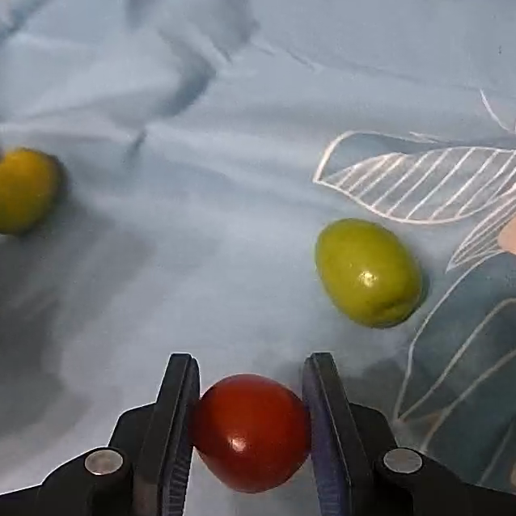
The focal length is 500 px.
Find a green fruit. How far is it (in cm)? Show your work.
Position in the image: (366, 273)
Edges: (325, 227), (408, 317)
Apparent span = sqrt((408 - 325)**2 + (317 - 227)**2) = 122 px
Real span ~ 4.4 cm
Distance from the camera = focal length * real span / apparent span = 500 * 4.4 / 122 = 18.0 cm
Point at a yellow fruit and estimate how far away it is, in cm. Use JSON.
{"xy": [20, 190], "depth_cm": 22.1}
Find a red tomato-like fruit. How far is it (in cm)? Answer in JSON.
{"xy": [251, 433], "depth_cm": 10.3}
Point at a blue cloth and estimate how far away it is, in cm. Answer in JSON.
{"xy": [172, 91], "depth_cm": 25.2}
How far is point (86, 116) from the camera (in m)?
0.235
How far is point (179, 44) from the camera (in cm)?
28.0
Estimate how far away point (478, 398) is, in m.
0.138
